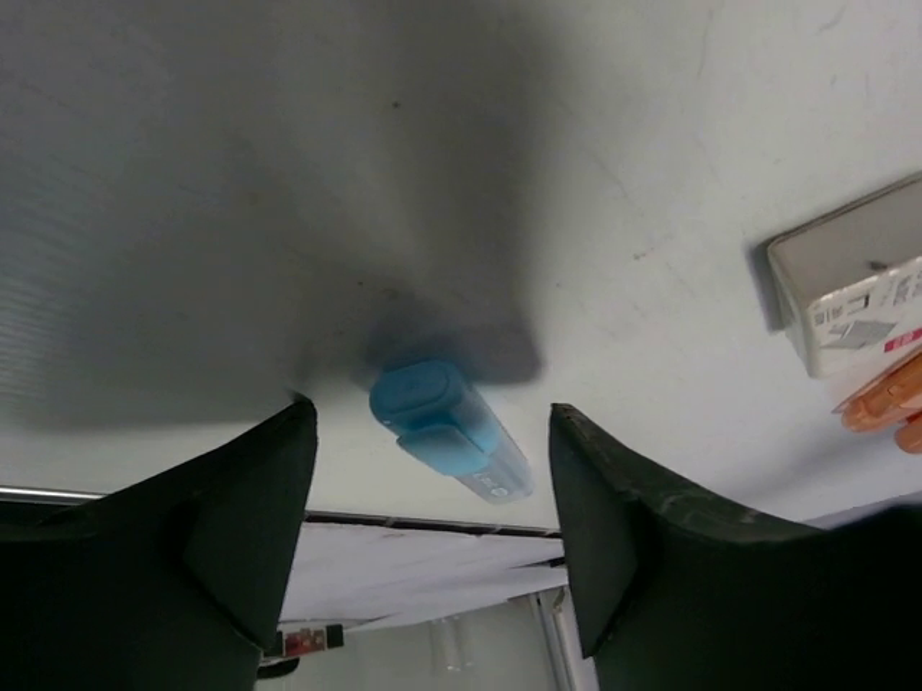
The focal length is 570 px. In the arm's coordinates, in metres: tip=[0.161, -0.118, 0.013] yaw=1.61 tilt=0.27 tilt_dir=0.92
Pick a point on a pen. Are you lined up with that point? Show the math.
Pen: pixel (450, 432)
Where the gripper would land: (429, 414)
Offset right in the picture ≈ 0.004 m
Offset up in the picture ≈ 0.007 m, after correcting for the viewing angle (in raw pixels, the point is below the landing spot)
Picture right, in the arm's axes = (cos(yaw), sin(yaw)) = (cos(1.61), sin(1.61)) = (-0.039, 0.999)
Picture up, in the arm's axes = (-sin(yaw), cos(yaw)) = (-0.999, -0.039)
Move = offset right · picture right + offset up · picture up = 0.004 · (-0.039, 0.999) + 0.007 · (-0.999, -0.039) = (-0.007, 0.004) m
Target = tip + move = (0.161, -0.118) + (-0.007, 0.004) = (0.154, -0.114) m
Distance to move = √((-0.007)² + 0.004²) = 0.008 m
Lined up (within 0.02 m)? 0.008 < 0.02, so yes
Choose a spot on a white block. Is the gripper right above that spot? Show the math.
White block: pixel (849, 295)
Where the gripper would land: (429, 414)
Offset right in the picture ≈ 0.082 m
Offset up in the picture ≈ 0.048 m
Picture right, in the arm's axes = (cos(yaw), sin(yaw)) = (cos(1.61), sin(1.61)) = (-0.039, 0.999)
Picture up, in the arm's axes = (-sin(yaw), cos(yaw)) = (-0.999, -0.039)
Move = offset right · picture right + offset up · picture up = 0.082 · (-0.039, 0.999) + 0.048 · (-0.999, -0.039) = (-0.051, 0.080) m
Target = tip + move = (0.161, -0.118) + (-0.051, 0.080) = (0.110, -0.038) m
Distance to move = √((-0.051)² + 0.080²) = 0.095 m
Lined up (within 0.02 m)? 0.095 ≥ 0.02, so no
